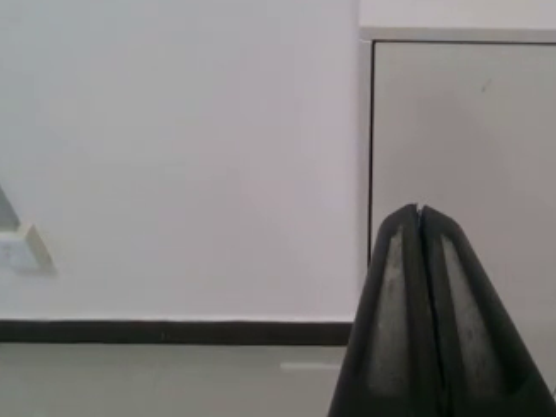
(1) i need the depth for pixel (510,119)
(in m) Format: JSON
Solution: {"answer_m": 0.458}
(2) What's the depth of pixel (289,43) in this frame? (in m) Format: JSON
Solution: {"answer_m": 0.772}
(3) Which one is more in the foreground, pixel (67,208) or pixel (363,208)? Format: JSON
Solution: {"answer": "pixel (363,208)"}
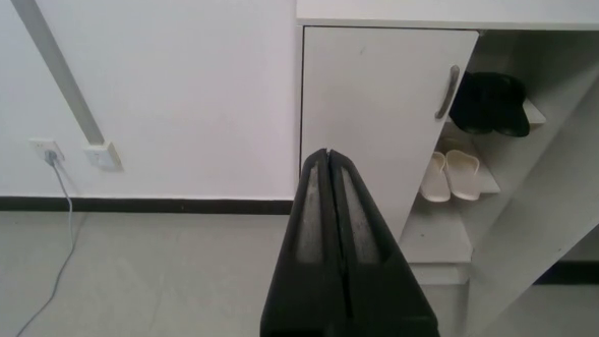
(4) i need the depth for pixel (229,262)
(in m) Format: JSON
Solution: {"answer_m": 1.123}
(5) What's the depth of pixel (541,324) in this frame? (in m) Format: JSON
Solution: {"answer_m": 1.029}
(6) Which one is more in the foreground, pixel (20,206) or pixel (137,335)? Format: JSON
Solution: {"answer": "pixel (137,335)"}
